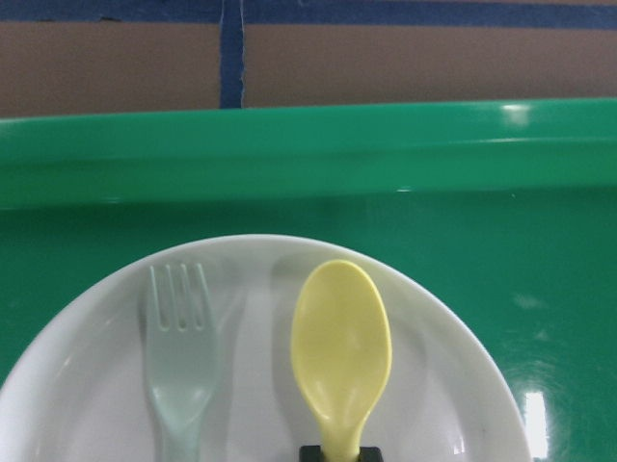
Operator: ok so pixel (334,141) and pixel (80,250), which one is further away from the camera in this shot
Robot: pixel (80,250)
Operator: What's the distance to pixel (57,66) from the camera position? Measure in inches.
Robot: roughly 6.8 inches
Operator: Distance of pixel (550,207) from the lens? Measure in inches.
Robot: roughly 6.7 inches
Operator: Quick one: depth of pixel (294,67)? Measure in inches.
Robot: roughly 6.9 inches
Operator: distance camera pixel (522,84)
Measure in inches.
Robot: roughly 6.9 inches
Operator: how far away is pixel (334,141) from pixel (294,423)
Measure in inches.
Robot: roughly 3.9 inches
